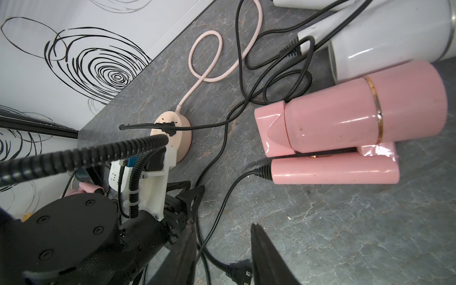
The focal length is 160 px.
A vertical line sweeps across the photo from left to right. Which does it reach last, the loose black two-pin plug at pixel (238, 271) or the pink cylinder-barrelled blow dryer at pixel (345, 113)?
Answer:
the pink cylinder-barrelled blow dryer
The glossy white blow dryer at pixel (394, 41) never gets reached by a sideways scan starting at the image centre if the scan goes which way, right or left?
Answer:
left
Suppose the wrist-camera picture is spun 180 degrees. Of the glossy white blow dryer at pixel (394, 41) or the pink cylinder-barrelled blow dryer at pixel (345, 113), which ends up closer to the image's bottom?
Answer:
the glossy white blow dryer
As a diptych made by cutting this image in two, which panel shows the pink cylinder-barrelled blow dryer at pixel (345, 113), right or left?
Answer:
right
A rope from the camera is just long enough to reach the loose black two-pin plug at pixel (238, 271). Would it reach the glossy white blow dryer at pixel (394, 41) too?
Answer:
yes
